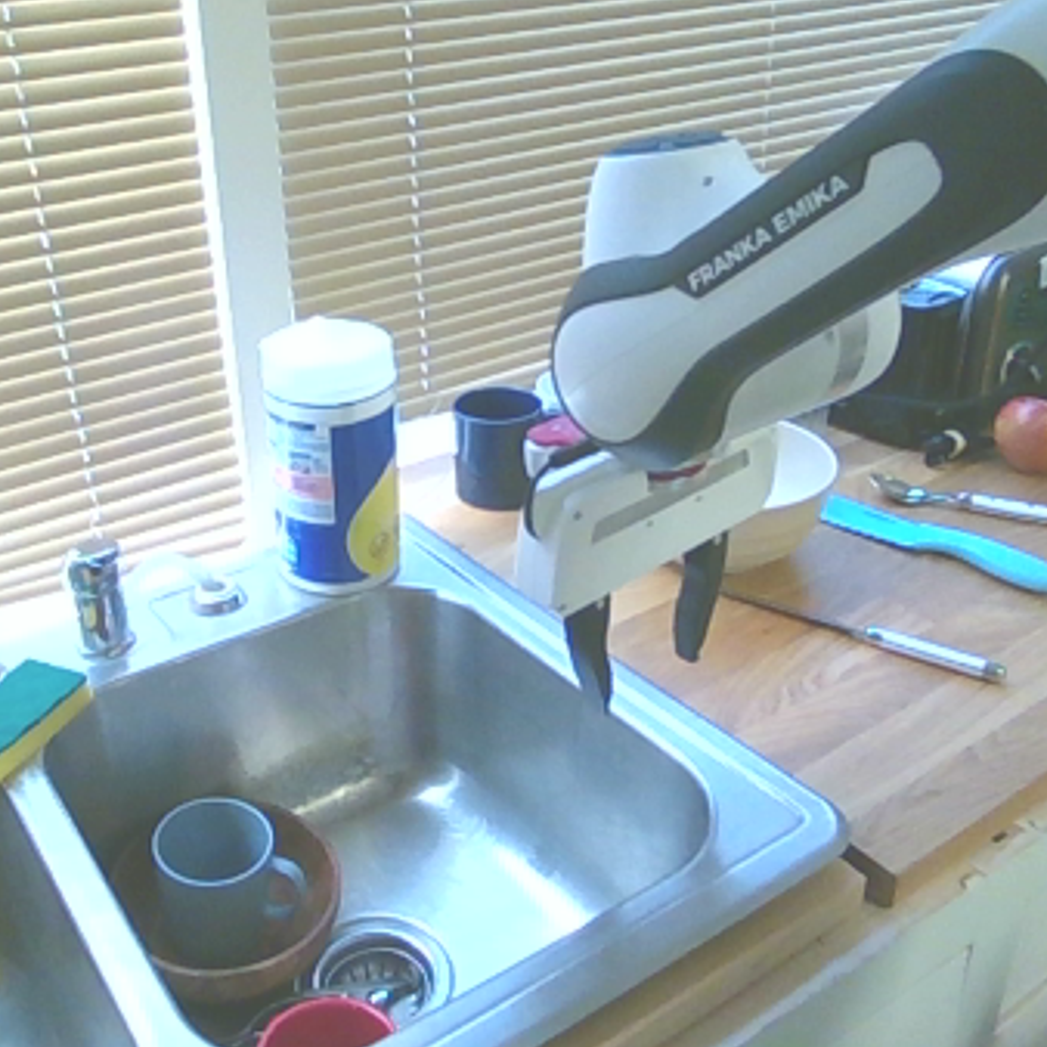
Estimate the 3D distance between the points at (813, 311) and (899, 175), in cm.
6.1
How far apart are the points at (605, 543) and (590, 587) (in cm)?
2.7
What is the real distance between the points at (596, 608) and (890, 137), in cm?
36.5
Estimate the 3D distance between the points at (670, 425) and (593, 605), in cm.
21.6
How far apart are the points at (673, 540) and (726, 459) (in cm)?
6.1
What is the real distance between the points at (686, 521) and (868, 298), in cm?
30.1
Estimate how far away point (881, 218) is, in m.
0.442
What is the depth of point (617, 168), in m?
0.638
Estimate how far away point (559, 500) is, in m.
0.673
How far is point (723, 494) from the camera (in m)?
0.754
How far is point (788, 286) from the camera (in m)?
0.476
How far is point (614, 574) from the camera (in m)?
0.714
